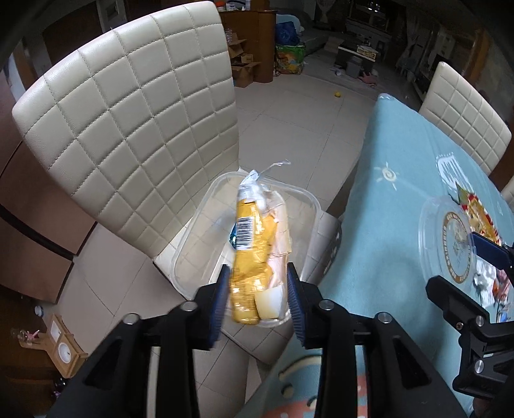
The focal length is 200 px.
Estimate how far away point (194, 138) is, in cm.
37.7
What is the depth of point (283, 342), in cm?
40.0
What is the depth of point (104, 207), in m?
0.26
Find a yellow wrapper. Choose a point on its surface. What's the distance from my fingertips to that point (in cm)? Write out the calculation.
Where the fingertips would meet: pixel (256, 269), depth ~ 13.1 cm
Yellow wrapper: pixel (252, 273), depth ~ 11.1 cm
Forward = object depth - fingertip depth = 11.1 - 13.1 = -2.0 cm
Right of the fingertips ~ -0.2 cm
Down from the fingertips ~ -0.3 cm
Straight-line distance = sqrt(forward**2 + right**2 + down**2) = sqrt((-2.0)**2 + (-0.2)**2 + (-0.3)**2) = 2.0 cm
